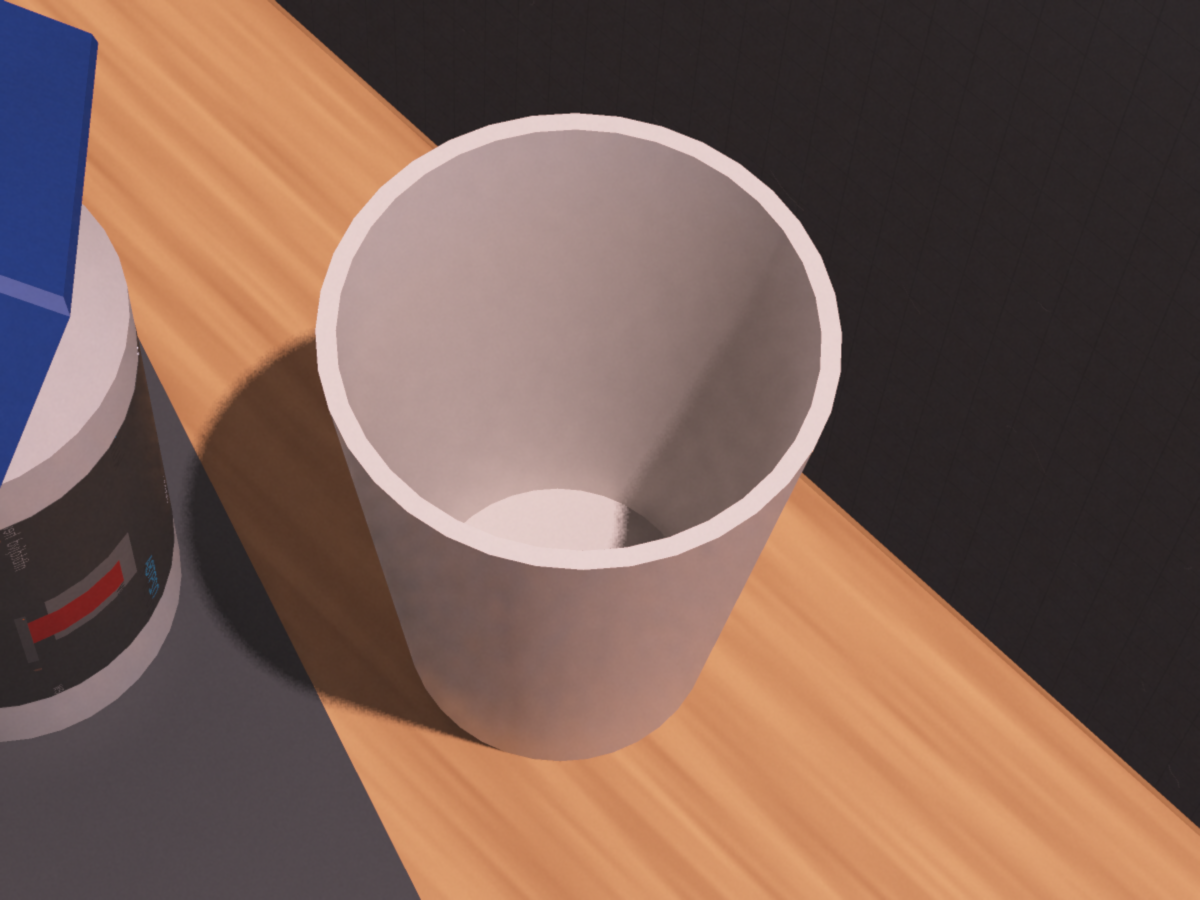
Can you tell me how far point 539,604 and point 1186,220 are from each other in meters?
0.312

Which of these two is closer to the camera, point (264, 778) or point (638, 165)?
point (638, 165)

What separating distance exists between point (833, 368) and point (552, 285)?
67 millimetres

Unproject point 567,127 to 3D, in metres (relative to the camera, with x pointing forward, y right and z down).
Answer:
(0.444, -0.005, -0.050)

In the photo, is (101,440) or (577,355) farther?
(577,355)

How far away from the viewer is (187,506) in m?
0.525

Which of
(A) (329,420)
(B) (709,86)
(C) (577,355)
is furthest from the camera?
(B) (709,86)

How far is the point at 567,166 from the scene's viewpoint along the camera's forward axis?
17.77 inches

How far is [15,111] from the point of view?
0.732ft

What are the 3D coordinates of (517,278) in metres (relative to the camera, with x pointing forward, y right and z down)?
(0.473, -0.014, -0.028)

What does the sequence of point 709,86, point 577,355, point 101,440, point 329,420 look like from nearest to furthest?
point 101,440, point 577,355, point 329,420, point 709,86

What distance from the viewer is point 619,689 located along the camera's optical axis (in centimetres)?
46.9

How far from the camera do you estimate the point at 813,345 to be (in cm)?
43.4

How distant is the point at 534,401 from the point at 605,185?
0.060 m

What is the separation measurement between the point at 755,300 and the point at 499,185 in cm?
4.4

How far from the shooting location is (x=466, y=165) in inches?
17.49

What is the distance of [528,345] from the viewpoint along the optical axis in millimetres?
489

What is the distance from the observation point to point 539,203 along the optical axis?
0.458 metres

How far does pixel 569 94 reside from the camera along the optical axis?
0.894m

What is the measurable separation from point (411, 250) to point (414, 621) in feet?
0.204

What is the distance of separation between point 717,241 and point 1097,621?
42.9 centimetres

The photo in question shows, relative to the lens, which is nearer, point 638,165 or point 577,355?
point 638,165

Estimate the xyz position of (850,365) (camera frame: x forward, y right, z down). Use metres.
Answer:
(0.868, 0.076, -0.026)
